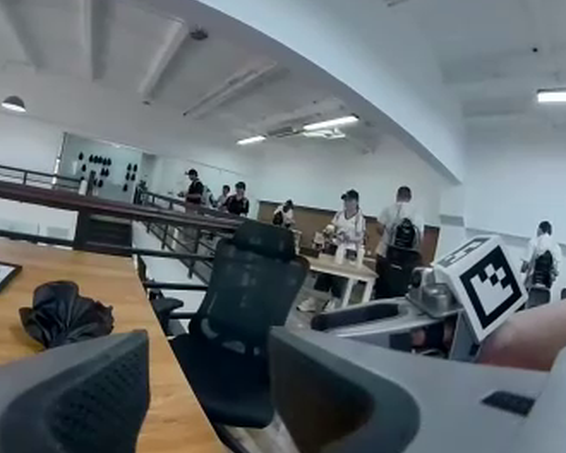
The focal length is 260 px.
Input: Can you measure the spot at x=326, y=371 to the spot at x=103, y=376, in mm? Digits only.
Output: 64
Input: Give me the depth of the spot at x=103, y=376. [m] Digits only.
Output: 0.057
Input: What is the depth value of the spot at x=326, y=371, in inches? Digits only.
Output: 2.8
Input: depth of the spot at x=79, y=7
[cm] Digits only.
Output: 222.5
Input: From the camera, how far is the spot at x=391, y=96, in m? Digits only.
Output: 2.339
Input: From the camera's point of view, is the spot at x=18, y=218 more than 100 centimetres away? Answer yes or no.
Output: Yes.
